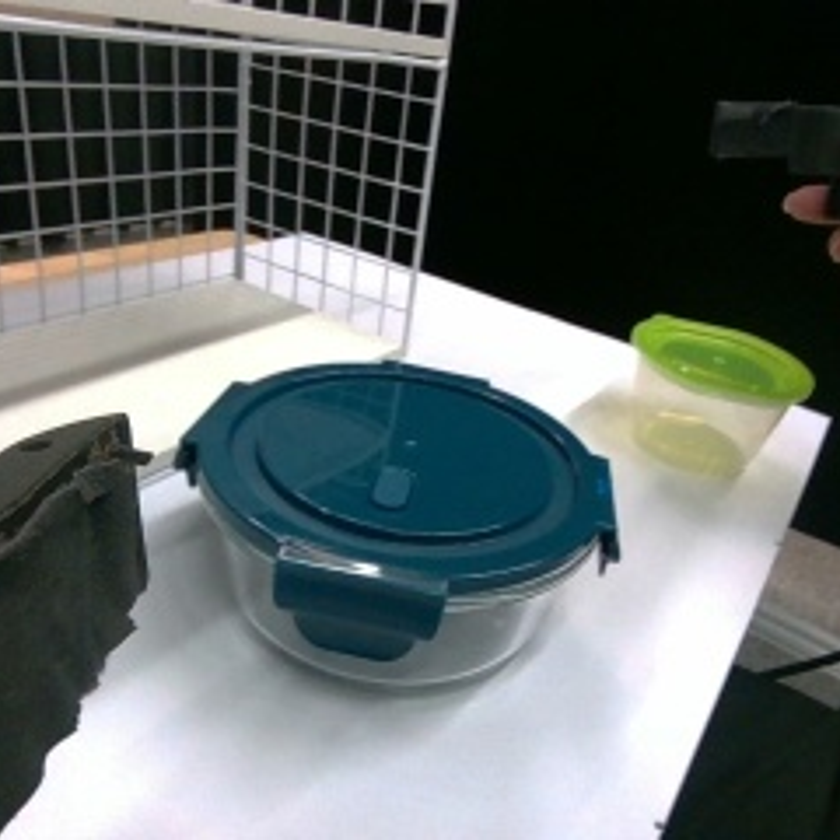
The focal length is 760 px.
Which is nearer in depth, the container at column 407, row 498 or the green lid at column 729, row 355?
the container
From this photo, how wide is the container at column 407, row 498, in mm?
134 mm
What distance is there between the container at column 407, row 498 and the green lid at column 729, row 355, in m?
0.285 m
